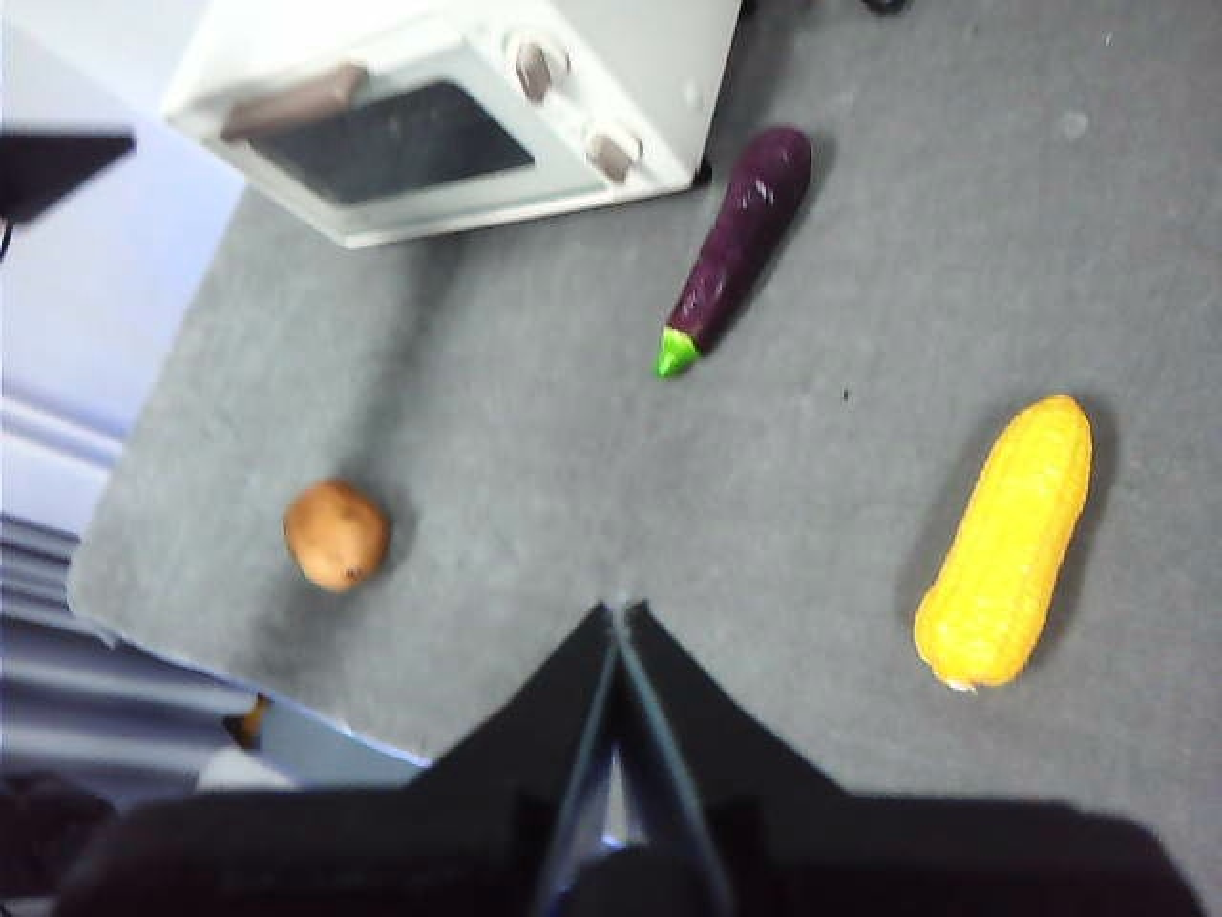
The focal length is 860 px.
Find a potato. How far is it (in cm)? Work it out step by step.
Pixel: (338, 533)
Endpoints: (296, 495), (375, 574)
Apparent size = sqrt((375 - 296)**2 + (574 - 495)**2) = 112 px
Physical size ~ 8.2 cm
Distance from the camera = focal length * physical size / apparent size = 860 * 8.2 / 112 = 63.0 cm
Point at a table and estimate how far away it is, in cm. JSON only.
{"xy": [499, 497], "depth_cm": 58.3}
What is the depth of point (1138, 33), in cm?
45.1
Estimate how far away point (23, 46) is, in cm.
132.7
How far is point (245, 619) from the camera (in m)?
0.682
